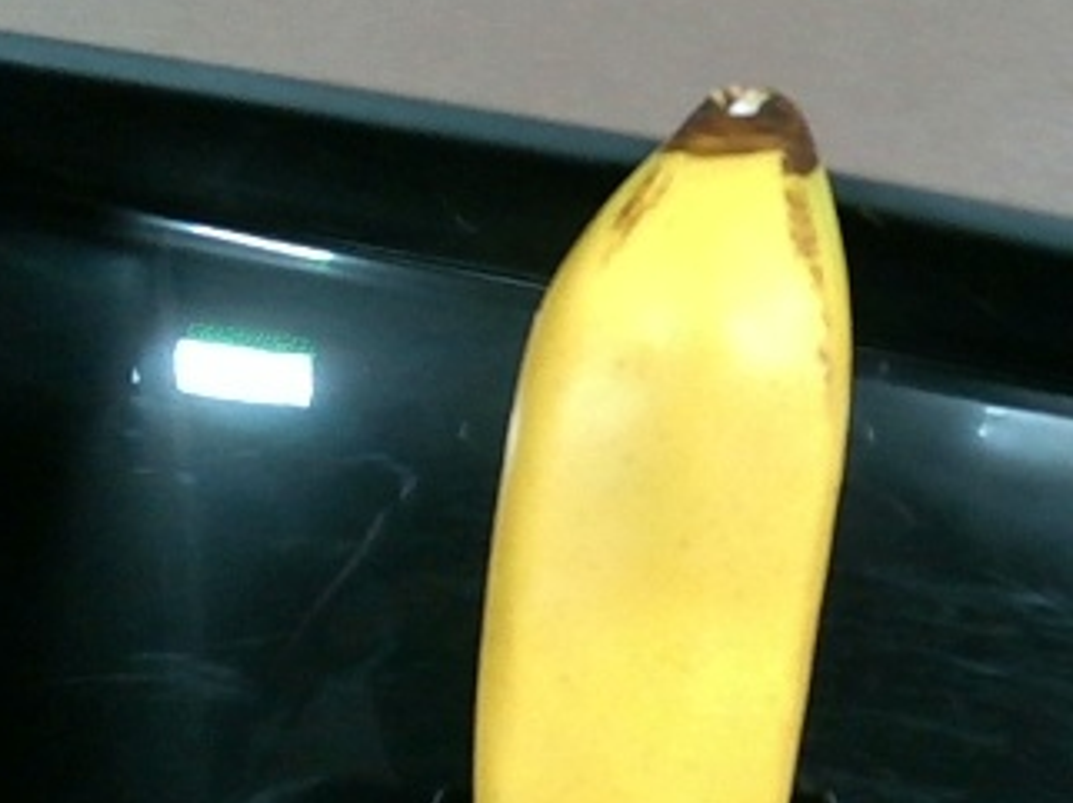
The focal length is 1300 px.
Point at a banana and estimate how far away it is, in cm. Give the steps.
Pixel: (684, 388)
Opposite edges: (485, 629), (806, 666)
Span in pixels = sqrt((806 - 485)^2 + (666 - 629)^2) = 323 px
Real span ≈ 3.4 cm
Depth = focal length * real span / span in pixels = 1300 * 3.4 / 323 = 13.7 cm
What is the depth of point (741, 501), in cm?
12.8
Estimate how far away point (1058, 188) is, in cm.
24.0
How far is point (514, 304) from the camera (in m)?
0.243
